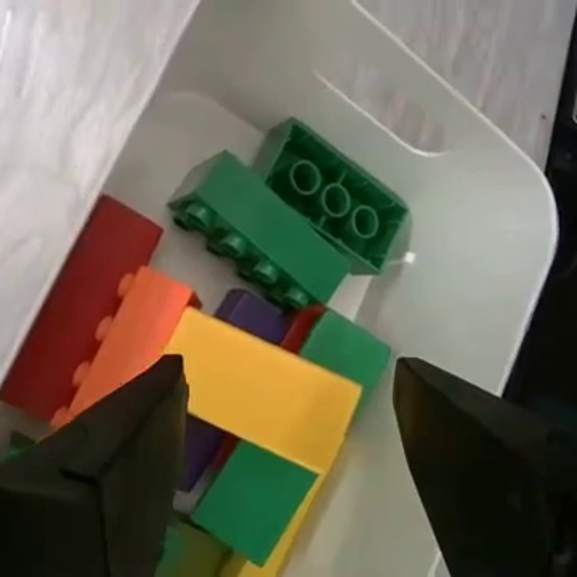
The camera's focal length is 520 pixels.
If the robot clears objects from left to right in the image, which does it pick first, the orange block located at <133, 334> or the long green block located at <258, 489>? the orange block
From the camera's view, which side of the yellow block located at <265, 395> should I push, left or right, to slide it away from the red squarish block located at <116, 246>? left
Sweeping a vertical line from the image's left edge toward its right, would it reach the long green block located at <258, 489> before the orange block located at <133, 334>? no
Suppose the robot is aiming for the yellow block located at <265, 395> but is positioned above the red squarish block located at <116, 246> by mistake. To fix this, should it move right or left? right
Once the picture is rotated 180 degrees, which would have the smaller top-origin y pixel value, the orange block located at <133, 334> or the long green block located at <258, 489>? the long green block
